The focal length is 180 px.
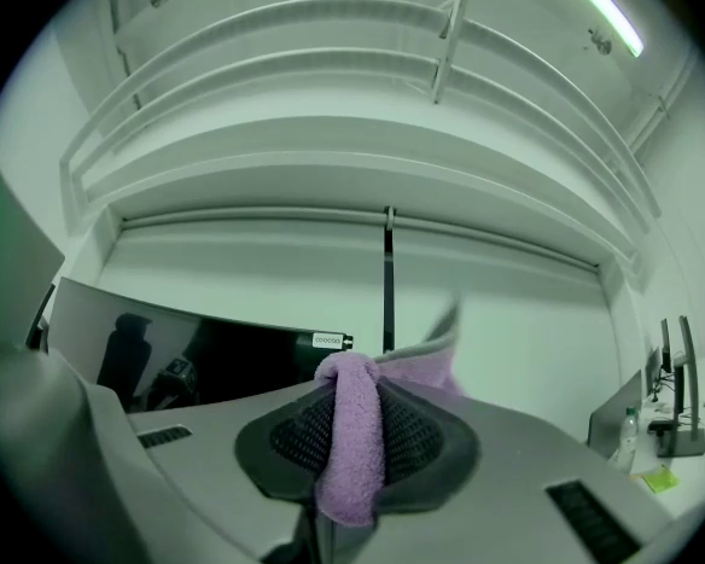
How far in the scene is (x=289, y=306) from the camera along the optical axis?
1.945 feet

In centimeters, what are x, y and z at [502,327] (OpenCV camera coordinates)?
(57.6, 17.4, 56.7)

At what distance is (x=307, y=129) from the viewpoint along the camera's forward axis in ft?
2.092

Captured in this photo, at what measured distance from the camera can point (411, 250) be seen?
71.2 cm

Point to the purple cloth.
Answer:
(351, 460)

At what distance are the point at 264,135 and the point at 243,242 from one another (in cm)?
48.3

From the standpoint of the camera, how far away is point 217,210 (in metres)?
0.741

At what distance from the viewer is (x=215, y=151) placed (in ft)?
2.238

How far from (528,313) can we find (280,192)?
1181 mm

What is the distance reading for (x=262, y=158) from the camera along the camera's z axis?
62.6 cm

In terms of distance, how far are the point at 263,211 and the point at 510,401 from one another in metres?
1.228

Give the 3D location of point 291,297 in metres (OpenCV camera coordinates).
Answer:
(-0.207, 0.053, 0.608)

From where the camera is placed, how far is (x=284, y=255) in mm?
684

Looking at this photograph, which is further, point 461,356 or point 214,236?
point 214,236

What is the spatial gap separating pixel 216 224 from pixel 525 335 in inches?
57.36

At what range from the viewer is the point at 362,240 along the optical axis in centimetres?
72.5
